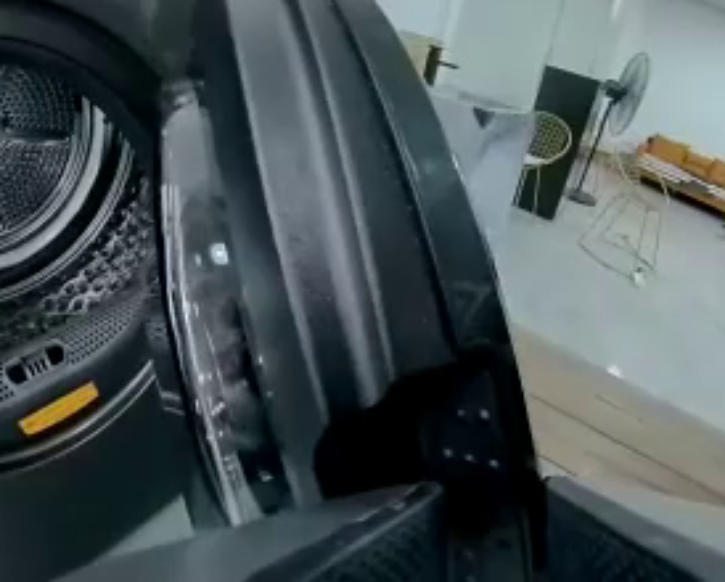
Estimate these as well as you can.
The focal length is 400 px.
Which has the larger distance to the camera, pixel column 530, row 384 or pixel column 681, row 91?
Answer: Pixel column 681, row 91
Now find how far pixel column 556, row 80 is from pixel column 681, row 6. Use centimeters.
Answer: 368 centimetres
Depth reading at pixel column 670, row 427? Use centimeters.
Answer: 97 centimetres
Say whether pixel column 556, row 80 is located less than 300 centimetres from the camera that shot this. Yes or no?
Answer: Yes
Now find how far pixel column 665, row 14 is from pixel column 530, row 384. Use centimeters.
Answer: 570 centimetres
